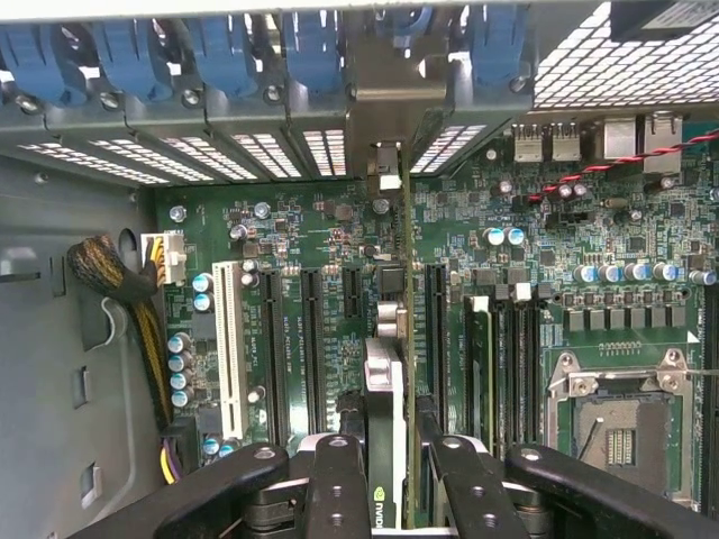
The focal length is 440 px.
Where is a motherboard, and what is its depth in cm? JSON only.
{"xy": [557, 336], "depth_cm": 22.3}
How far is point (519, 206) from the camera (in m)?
0.214
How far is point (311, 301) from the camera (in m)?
0.220
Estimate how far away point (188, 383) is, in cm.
21.9
